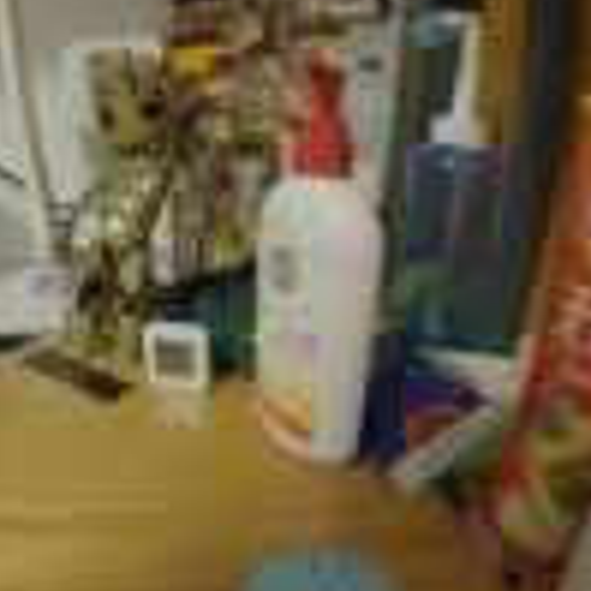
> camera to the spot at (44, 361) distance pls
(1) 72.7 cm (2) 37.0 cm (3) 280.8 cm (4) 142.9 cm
2
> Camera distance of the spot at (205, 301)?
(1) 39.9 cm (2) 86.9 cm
1
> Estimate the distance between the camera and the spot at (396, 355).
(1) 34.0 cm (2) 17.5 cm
1
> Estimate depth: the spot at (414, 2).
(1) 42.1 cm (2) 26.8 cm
1
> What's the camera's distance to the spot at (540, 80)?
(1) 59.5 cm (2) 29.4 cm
2
